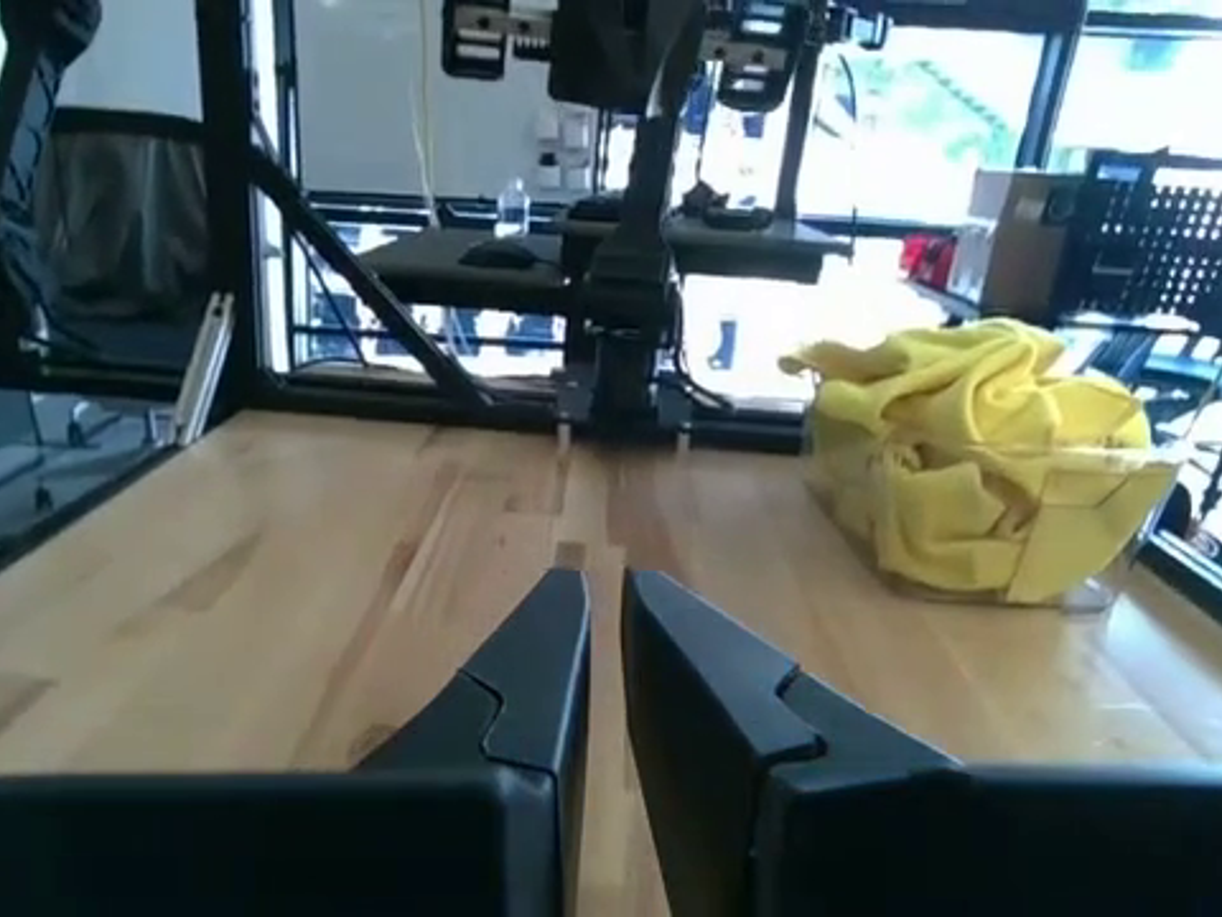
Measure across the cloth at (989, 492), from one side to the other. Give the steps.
Actual size ≈ 17.9 cm
Opposite edges: (965, 327), (1006, 599)
Size in pixels = √((1006 - 965)² + (599 - 327)²) = 275 px
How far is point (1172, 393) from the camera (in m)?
3.239
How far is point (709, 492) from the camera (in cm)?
65.5
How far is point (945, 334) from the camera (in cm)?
55.8
